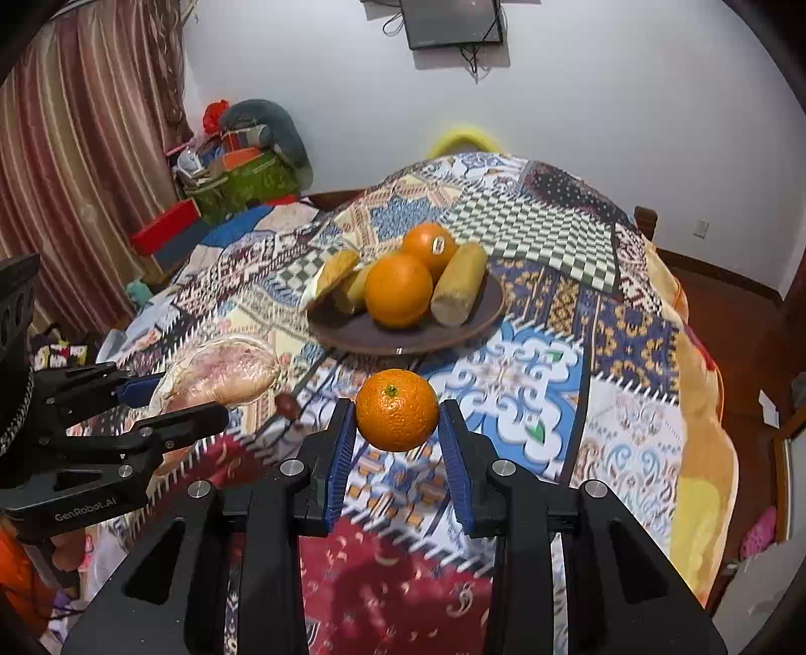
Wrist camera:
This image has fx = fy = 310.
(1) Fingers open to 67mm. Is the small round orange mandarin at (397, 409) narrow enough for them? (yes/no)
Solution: Yes.
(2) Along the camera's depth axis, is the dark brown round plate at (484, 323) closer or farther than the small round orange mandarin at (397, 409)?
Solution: Farther.
